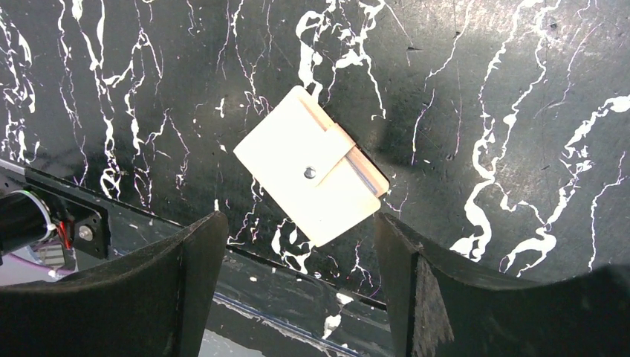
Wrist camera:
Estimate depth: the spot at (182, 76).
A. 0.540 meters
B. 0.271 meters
B.
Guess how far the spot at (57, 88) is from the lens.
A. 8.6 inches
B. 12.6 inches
B.
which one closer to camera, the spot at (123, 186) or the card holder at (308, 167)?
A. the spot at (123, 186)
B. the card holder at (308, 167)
B.
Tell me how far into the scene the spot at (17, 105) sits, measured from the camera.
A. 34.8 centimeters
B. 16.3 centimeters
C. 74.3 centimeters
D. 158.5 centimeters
A.
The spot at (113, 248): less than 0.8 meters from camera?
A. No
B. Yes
B.
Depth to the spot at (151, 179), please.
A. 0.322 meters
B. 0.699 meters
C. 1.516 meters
A.
